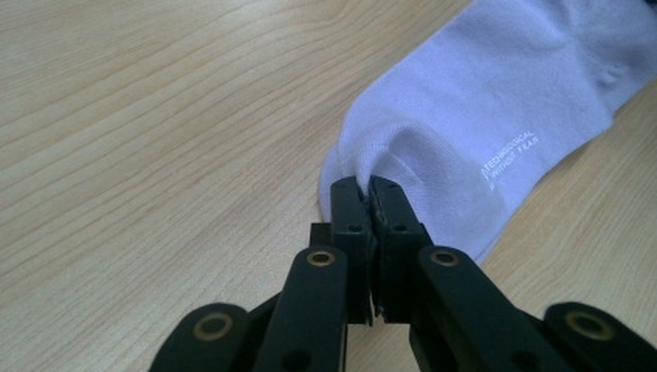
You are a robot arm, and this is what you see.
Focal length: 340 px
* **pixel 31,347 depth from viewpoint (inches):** 5
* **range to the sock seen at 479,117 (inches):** 5
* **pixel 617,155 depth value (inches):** 7
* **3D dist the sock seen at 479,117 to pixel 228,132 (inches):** 4
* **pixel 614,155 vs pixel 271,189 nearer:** pixel 271,189
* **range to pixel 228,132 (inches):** 6
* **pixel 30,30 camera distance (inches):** 7
